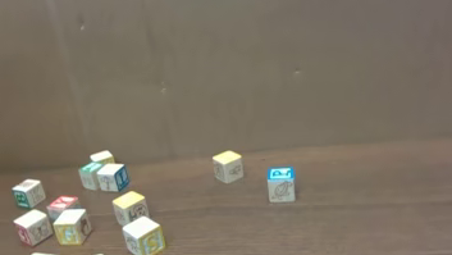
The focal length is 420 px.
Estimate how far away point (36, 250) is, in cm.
48.9
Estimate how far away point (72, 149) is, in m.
0.700
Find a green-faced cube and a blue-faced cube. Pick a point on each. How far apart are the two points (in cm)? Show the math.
Green-faced cube: pixel (27, 192), depth ≈ 57.8 cm
Blue-faced cube: pixel (281, 174), depth ≈ 48.0 cm
Offset across the image ≈ 33.0 cm
Depth offset = 57.8 − 48.0 = 9.8 cm
Total distance = √(offset across the image² + depth offset²) = √(33.0² + 9.8²) = 34.4 cm
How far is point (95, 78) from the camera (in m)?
0.632
